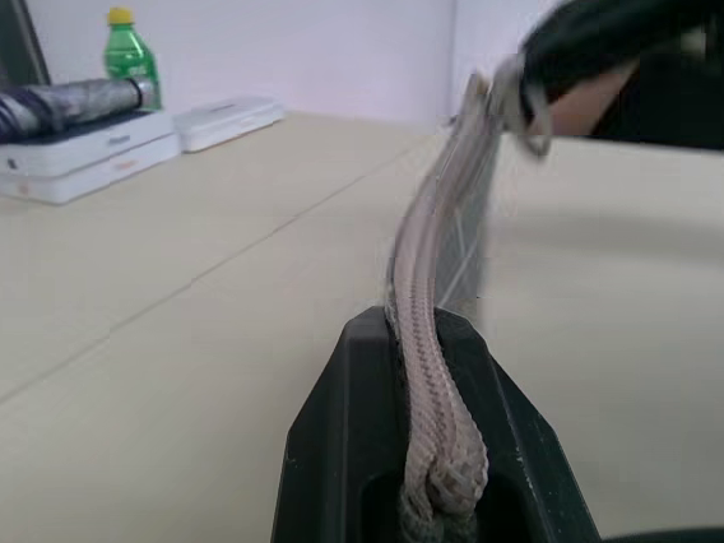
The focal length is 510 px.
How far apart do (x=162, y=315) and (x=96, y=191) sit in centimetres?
27.5

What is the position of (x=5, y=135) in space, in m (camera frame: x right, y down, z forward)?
(-0.307, -0.117, 0.424)

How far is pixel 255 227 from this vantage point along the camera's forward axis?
399mm

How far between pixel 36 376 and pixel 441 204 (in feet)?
0.820

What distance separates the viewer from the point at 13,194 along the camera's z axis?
1.564ft

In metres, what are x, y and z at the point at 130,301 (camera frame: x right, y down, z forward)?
(-0.144, 0.019, 0.308)

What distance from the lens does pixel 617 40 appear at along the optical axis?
14.7 cm

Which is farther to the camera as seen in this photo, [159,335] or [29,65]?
[29,65]

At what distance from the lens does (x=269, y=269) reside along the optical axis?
0.338m

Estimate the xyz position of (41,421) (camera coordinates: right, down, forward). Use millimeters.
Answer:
(-146, 68, 223)

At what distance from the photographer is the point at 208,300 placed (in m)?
0.307

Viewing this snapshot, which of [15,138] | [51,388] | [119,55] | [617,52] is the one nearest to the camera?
[617,52]

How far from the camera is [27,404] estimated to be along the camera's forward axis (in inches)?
9.15

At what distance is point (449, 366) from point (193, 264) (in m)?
0.310

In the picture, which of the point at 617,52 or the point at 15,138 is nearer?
the point at 617,52

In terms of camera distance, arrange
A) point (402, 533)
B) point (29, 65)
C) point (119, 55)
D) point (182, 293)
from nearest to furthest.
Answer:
1. point (402, 533)
2. point (182, 293)
3. point (119, 55)
4. point (29, 65)

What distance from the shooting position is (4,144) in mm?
435

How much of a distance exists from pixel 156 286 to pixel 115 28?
1.315 ft

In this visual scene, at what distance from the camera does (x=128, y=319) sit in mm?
292

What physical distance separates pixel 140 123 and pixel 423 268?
528mm

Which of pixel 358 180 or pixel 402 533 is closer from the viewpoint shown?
pixel 402 533

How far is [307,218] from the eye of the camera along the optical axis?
41.2 cm
